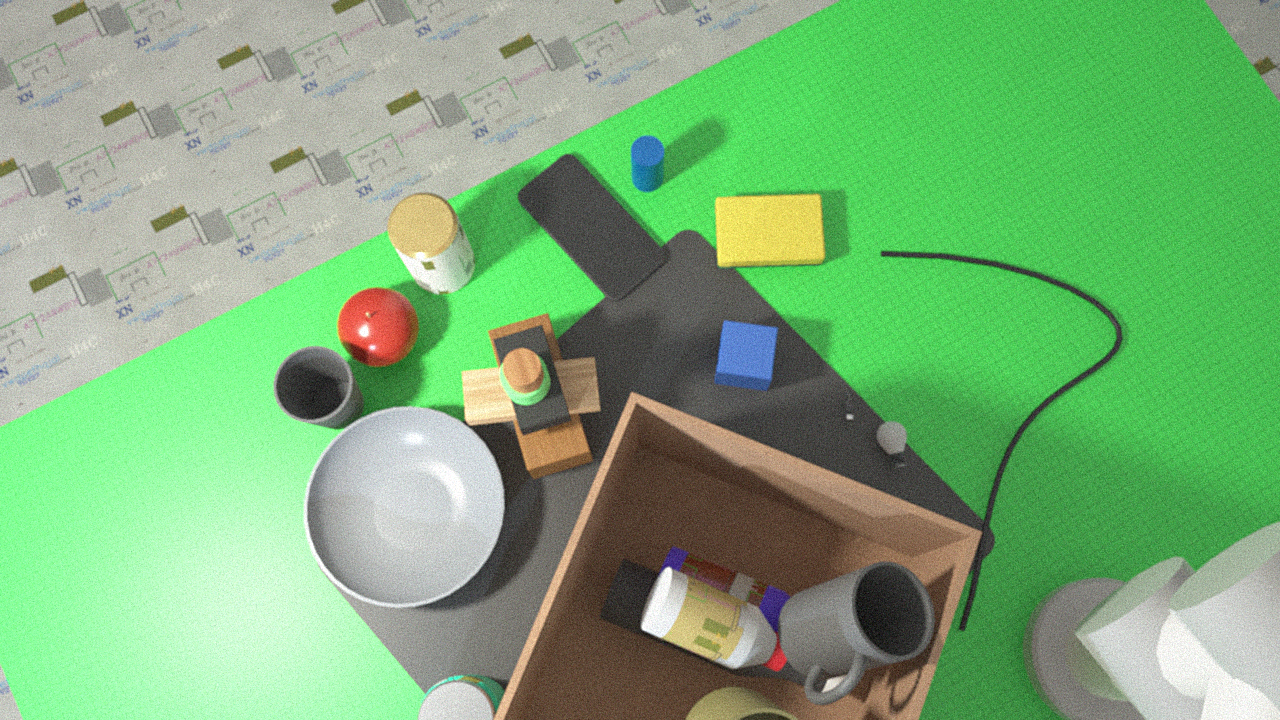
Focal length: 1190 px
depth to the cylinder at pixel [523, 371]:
1.012m
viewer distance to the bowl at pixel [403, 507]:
1.167m
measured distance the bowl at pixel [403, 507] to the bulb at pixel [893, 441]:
0.482m
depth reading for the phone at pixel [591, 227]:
1.230m
